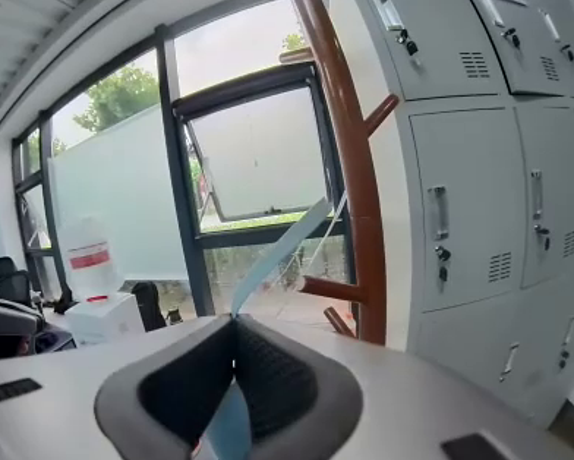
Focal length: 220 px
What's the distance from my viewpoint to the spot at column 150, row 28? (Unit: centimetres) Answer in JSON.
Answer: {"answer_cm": 102.4}
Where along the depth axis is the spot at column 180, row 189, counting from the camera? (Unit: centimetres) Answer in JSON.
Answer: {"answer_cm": 122.4}
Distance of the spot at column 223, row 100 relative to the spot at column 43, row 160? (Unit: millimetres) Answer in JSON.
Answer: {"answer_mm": 2107}
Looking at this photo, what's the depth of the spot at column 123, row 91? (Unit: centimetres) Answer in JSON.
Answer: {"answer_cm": 123.3}
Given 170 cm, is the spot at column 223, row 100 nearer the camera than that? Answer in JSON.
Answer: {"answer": true}
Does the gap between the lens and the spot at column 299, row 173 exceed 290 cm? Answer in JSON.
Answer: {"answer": false}
